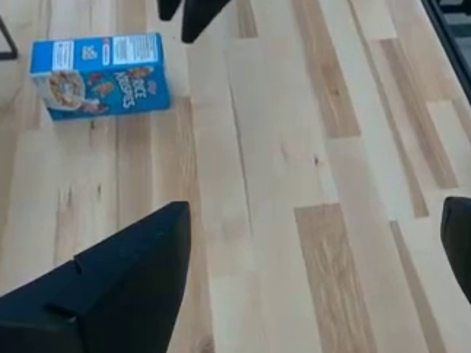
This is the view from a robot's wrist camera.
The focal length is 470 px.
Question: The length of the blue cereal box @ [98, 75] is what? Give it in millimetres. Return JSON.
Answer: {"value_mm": 118}

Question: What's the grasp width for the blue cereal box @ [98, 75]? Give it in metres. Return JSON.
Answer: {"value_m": 0.078}

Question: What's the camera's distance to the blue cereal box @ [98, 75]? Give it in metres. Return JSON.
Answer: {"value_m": 0.446}

